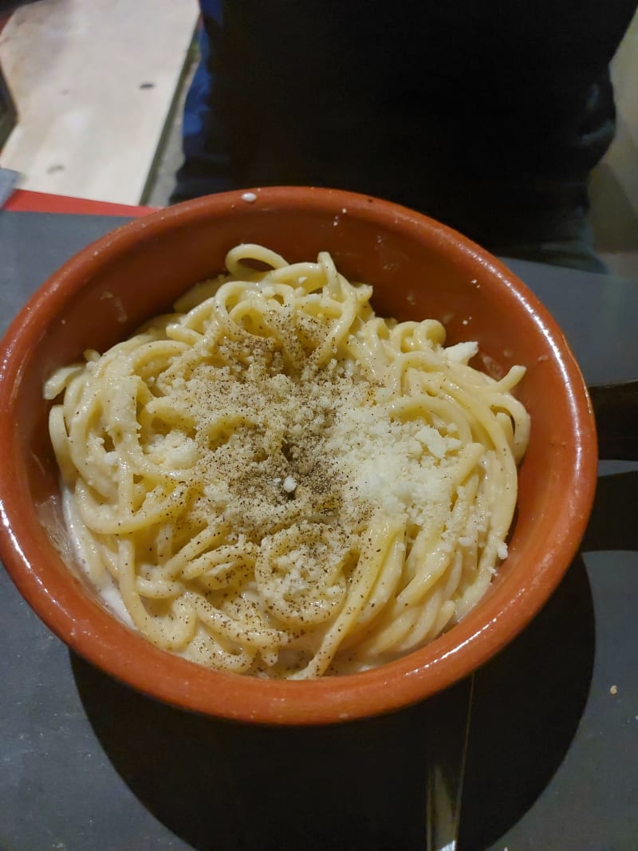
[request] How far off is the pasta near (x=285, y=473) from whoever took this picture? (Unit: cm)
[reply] 30.6 cm
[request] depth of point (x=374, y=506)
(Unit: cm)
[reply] 29.8 cm
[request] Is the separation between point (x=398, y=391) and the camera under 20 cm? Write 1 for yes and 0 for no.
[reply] 0
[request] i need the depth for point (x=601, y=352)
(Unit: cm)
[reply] 38.3 cm
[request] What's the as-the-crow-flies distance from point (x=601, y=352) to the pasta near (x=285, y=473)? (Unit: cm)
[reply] 14.7 cm
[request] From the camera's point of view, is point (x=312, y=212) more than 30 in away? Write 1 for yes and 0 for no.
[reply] 0
